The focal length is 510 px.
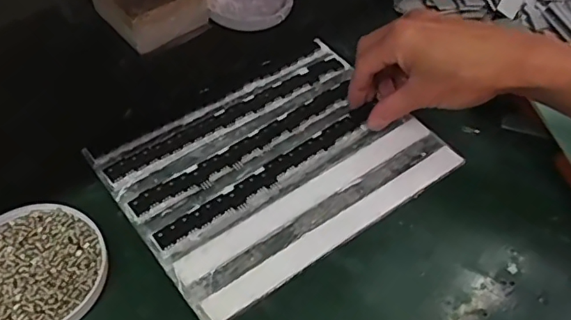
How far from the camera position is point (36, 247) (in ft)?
1.18

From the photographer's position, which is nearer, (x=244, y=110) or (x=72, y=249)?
(x=72, y=249)

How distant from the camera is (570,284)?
0.36 meters

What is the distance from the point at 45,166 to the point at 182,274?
0.16m

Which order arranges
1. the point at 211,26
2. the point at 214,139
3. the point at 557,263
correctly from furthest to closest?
the point at 211,26 → the point at 214,139 → the point at 557,263

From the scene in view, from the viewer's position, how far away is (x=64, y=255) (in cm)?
35.2

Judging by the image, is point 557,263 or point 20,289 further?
point 557,263

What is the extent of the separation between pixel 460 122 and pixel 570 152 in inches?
3.58

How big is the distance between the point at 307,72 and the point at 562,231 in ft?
0.81

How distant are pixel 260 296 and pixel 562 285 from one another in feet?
0.70

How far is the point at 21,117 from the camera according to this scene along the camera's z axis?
0.43m

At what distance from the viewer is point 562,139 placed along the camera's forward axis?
1.313ft

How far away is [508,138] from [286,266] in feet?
0.77

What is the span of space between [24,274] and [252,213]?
0.16 metres

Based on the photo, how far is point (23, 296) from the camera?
335 mm

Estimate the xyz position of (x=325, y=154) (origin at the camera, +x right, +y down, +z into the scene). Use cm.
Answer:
(3.3, -0.4, 41.8)

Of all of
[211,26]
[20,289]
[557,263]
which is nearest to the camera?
[20,289]

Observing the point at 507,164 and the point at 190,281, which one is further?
the point at 507,164

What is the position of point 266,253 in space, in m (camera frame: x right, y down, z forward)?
(-0.014, 0.067, 0.366)

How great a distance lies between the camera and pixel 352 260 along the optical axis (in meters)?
0.37

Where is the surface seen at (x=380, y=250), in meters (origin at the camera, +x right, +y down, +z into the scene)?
(0.070, 0.066, 0.377)

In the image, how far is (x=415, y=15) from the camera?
1.258ft

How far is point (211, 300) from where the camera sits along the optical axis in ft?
1.12
